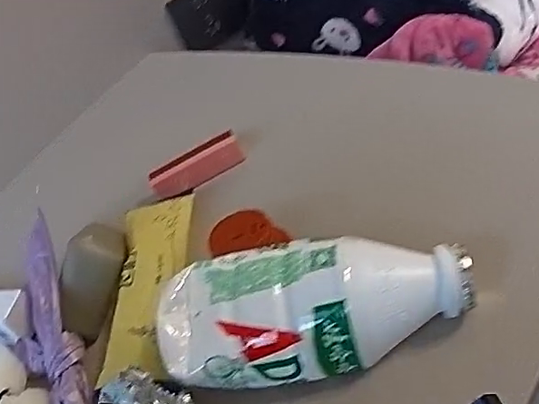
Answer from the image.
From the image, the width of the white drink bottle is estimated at 0.06 m.
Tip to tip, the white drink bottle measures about 0.14 m.
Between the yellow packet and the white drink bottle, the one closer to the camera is the white drink bottle.
